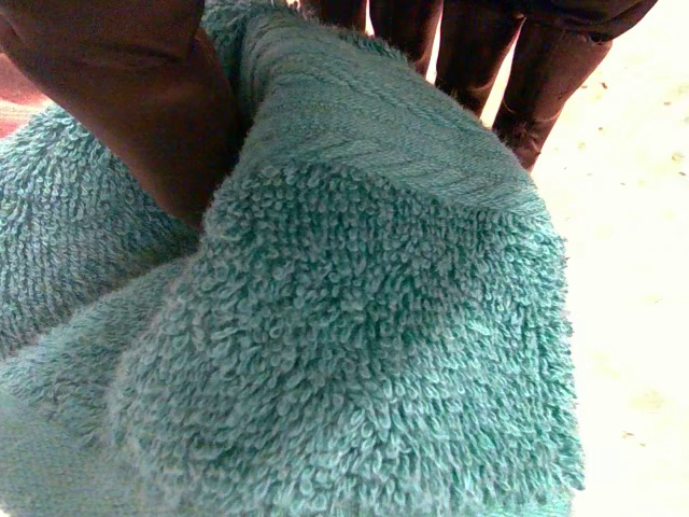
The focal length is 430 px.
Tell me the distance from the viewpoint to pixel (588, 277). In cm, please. 57.3 cm
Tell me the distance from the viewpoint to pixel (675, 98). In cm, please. 51.8 cm
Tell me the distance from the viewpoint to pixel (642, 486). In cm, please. 54.9 cm
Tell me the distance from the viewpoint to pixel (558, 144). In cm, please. 58.7 cm
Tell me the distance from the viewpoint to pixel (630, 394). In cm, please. 55.2 cm
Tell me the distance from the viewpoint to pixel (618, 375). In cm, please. 55.9 cm
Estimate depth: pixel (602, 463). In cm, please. 57.2 cm
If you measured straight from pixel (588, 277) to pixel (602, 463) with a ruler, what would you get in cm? 25.5 cm
